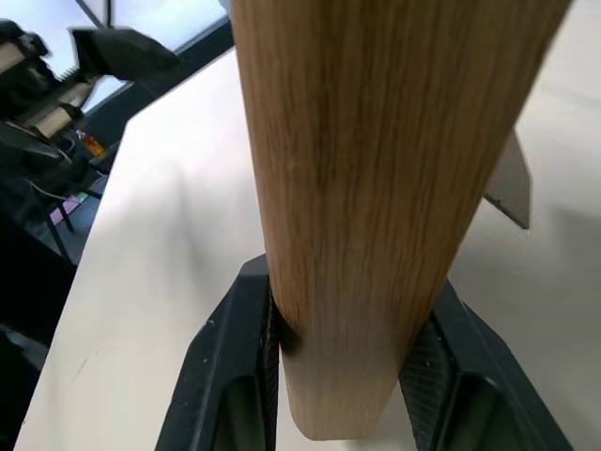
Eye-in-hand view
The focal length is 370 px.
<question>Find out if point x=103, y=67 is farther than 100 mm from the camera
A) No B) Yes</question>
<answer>B</answer>
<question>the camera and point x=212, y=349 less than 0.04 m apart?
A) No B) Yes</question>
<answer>A</answer>
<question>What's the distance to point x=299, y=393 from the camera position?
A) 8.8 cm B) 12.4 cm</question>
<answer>A</answer>
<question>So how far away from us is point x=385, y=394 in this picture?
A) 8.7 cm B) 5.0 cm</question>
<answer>A</answer>
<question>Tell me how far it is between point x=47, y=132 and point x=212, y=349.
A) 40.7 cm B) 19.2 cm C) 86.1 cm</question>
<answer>B</answer>
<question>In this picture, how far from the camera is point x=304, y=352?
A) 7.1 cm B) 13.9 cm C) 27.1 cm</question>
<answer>A</answer>
